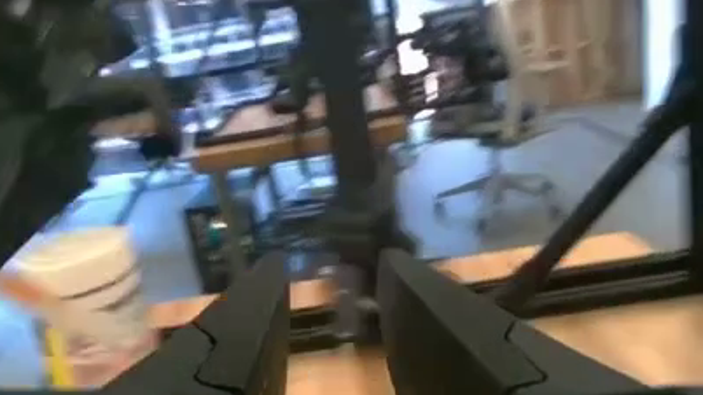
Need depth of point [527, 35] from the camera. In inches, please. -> 185.7 inches
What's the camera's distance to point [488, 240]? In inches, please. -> 110.3 inches
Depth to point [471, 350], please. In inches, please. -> 2.7 inches
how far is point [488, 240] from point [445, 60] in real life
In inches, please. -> 40.1 inches
